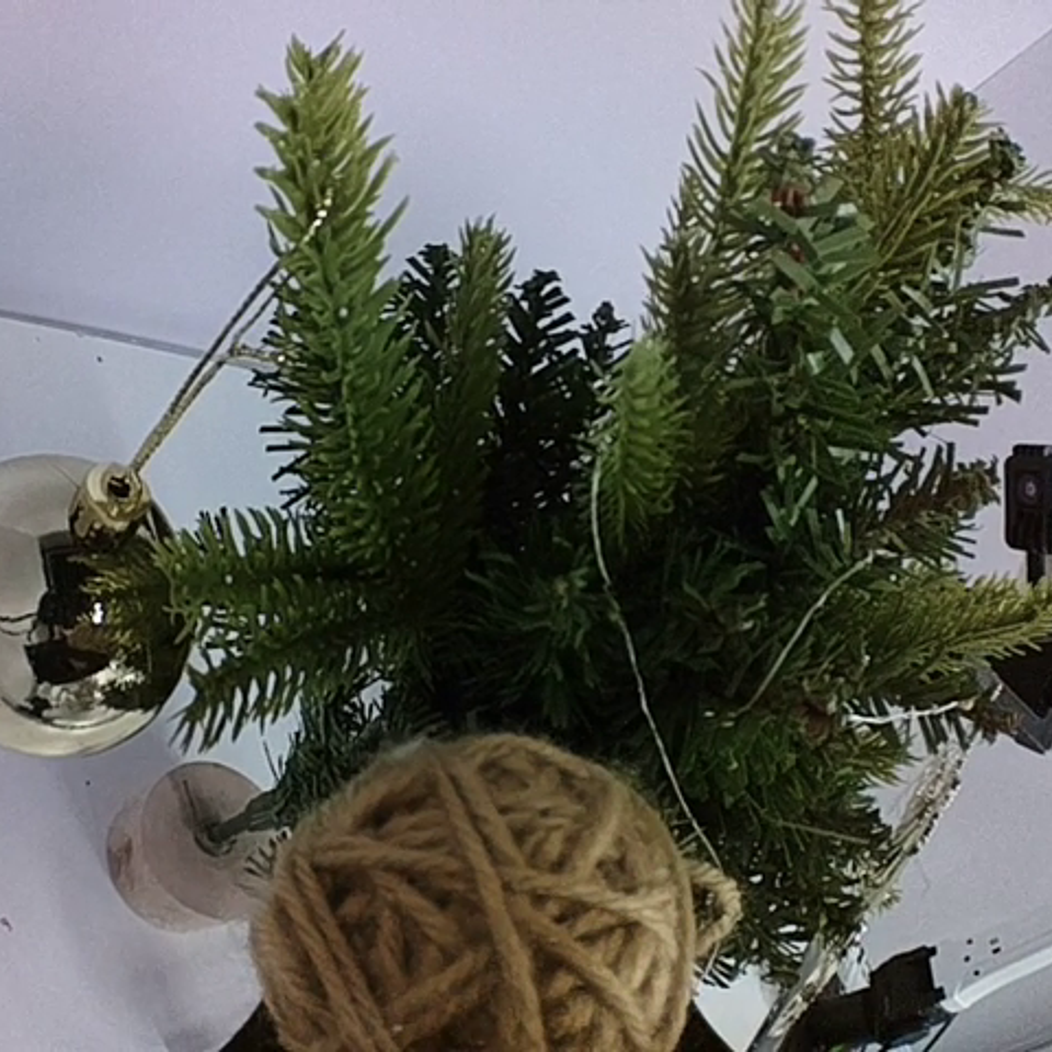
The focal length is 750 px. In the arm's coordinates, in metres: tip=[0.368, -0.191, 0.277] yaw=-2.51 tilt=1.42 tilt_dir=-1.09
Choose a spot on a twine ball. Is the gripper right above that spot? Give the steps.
Twine ball: pixel (483, 899)
Where the gripper would land: (16, 1023)
Error right in the image: about -0.018 m (measured in the arm's xy plane; from this camera angle, the point appears right of the landing spot)
Error up in the image: about -0.011 m (measured in the arm's xy plane; from this camera angle, the point appears above the landing spot)
Image right, in the arm's axes = (cos(yaw), sin(yaw)) = (cos(-2.51), sin(-2.51)) = (-0.807, -0.590)
Image up, in the arm's axes = (-sin(yaw), cos(yaw)) = (0.590, -0.807)
Move = error right * image right + error up * image up = -0.018 * (-0.807, -0.590) + (-0.011) * (0.590, -0.807) = (0.008, 0.019) m
Goal = tip + move = (0.368, -0.191) + (0.008, 0.019) = (0.376, -0.172) m
Distance to move = sqrt(0.008^2 + 0.019^2) = 0.021 m
Lined up (within 0.02 m)? 0.021 >= 0.02, so no
